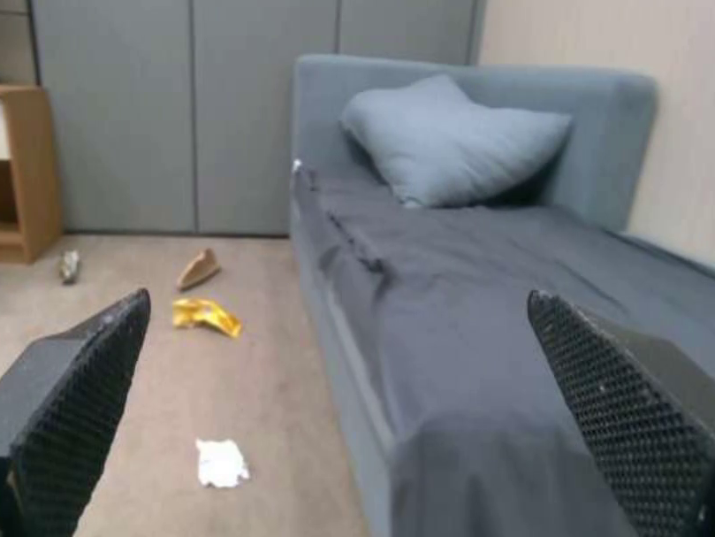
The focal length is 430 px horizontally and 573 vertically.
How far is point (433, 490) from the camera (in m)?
0.440
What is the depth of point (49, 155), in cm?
160.2
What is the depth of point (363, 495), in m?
0.638
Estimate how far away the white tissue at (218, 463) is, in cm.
73.2
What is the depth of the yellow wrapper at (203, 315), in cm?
116.5
